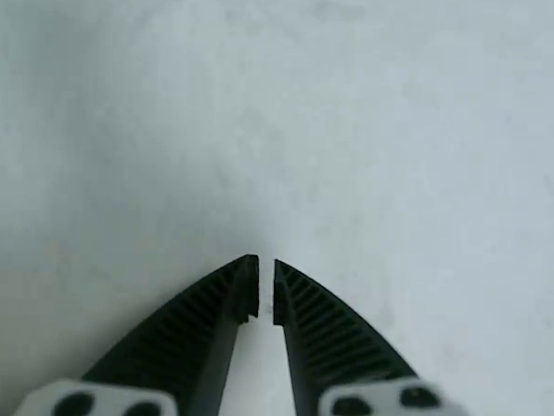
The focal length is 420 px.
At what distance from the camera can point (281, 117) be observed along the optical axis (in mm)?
143

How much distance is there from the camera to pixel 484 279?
0.140 meters

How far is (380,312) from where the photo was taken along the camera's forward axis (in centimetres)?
13.7

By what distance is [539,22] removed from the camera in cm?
15.1

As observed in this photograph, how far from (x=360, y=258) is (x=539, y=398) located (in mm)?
76

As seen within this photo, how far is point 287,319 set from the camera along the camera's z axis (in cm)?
10.9

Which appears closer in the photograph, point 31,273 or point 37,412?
point 37,412

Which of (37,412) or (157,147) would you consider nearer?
(37,412)

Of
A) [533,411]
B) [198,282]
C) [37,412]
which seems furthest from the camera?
[533,411]

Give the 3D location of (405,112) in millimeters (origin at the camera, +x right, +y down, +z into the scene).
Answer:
(45, -33, 145)

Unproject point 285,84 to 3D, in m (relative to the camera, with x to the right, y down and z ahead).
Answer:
(0.003, -0.043, 0.144)

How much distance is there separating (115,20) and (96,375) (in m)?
0.115

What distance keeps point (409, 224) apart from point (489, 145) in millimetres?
40

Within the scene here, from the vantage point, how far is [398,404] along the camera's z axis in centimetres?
7.3

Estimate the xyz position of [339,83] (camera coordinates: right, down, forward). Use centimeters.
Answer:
(2.2, -4.3, 14.5)

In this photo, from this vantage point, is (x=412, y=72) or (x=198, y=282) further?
(x=412, y=72)

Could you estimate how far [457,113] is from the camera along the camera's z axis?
0.146m

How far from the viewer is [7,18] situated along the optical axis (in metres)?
0.142

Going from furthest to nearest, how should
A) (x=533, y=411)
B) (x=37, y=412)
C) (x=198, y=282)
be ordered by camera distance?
(x=533, y=411) > (x=198, y=282) > (x=37, y=412)

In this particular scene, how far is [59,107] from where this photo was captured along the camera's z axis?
14.0 centimetres

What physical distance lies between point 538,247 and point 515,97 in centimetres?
5.3

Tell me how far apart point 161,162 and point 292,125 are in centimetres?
4.6

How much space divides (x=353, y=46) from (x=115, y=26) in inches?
3.21
